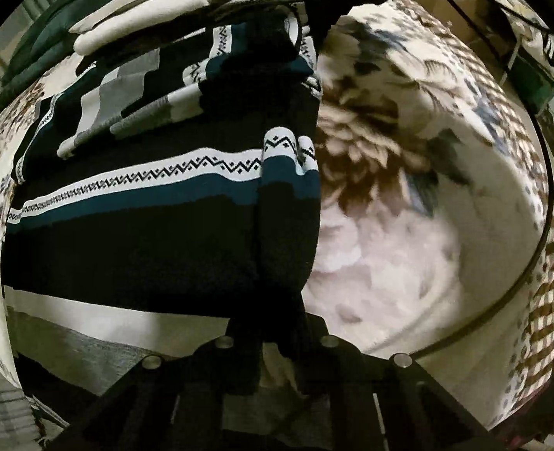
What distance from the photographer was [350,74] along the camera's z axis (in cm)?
21.8

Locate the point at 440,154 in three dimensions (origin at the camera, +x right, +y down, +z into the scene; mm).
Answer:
(152, -67, 176)

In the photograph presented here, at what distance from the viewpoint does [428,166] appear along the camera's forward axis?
17.3cm

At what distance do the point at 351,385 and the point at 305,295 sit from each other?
104mm

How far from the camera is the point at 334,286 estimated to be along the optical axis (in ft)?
0.52

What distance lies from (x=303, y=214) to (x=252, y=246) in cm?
3.6

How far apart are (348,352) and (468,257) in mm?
161

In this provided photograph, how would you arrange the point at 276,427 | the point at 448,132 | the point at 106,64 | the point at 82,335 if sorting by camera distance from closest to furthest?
the point at 276,427
the point at 82,335
the point at 448,132
the point at 106,64

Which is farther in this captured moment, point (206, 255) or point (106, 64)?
point (106, 64)

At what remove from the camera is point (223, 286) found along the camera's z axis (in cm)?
14.1

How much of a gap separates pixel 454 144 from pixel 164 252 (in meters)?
0.28

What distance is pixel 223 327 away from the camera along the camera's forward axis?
0.478 feet

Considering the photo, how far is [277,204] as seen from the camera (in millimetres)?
136

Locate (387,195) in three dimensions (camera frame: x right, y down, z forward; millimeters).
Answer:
(86, -24, 170)

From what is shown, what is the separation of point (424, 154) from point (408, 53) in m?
0.19

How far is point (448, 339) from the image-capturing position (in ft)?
0.45

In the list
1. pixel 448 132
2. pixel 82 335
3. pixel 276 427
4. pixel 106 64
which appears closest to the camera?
pixel 276 427

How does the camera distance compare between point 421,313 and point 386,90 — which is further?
point 386,90

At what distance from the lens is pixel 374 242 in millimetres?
164

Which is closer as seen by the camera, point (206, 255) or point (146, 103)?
point (206, 255)

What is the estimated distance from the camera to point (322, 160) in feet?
0.61

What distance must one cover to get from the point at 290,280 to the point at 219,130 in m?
0.12

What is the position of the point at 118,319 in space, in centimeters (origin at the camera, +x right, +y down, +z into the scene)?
(-13.4, 7.8, 15.7)
